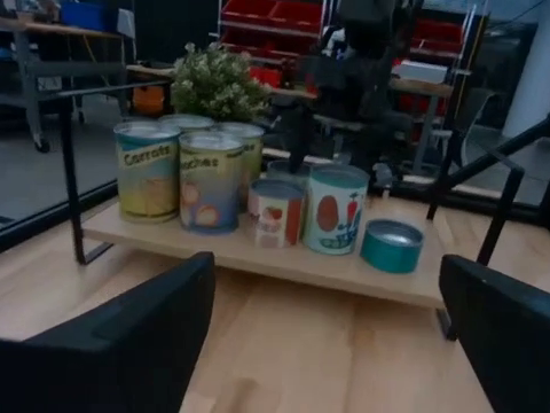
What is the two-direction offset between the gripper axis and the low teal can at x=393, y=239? 3.3 inches right, then 4.1 inches down
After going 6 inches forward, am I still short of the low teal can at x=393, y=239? yep
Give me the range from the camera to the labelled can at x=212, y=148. 14.6 inches
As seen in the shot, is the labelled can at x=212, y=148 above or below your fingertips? above
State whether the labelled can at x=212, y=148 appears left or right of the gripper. left
